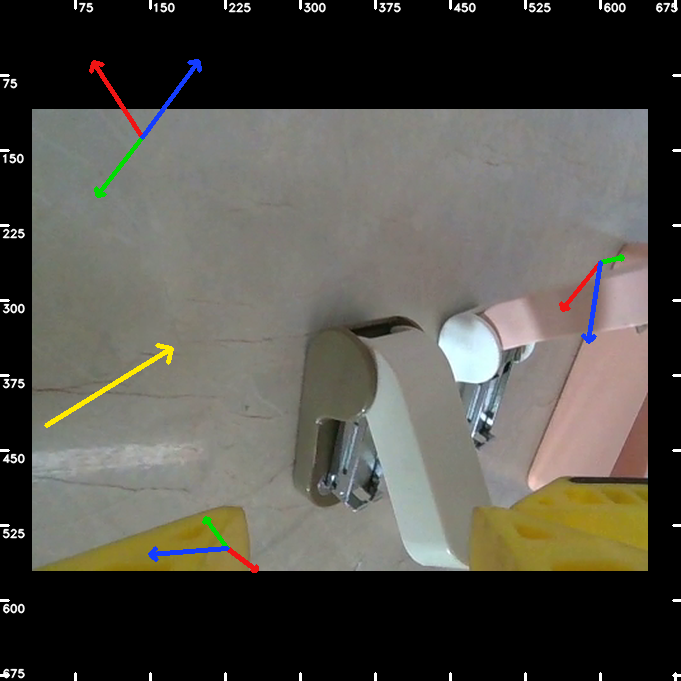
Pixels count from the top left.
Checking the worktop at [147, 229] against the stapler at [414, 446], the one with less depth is the worktop.
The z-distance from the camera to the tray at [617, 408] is 27.2 cm.
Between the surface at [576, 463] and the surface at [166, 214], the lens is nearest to the surface at [166, 214].
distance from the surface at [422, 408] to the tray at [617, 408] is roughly 19.6 cm
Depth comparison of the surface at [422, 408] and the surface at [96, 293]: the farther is the surface at [422, 408].
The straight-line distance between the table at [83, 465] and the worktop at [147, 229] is 5.3 cm.
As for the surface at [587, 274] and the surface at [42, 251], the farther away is the surface at [587, 274].
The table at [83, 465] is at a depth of 10.9 cm.
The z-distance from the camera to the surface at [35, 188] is 8.6 cm.
